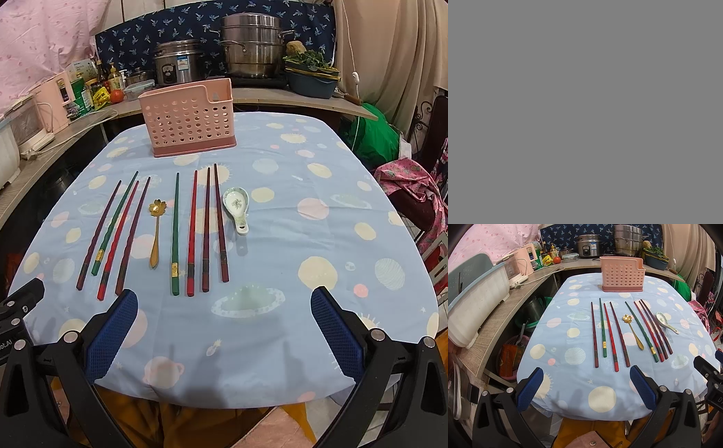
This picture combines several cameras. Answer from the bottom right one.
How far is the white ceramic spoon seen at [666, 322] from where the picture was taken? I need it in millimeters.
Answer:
262
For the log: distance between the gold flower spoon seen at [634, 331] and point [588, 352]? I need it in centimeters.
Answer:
13.7
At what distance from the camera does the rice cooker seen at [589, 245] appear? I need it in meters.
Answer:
0.698
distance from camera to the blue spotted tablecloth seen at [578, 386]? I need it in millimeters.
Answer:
194
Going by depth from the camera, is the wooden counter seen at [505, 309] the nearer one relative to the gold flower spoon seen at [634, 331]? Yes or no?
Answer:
no
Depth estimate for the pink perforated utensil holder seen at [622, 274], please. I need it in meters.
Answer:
0.345
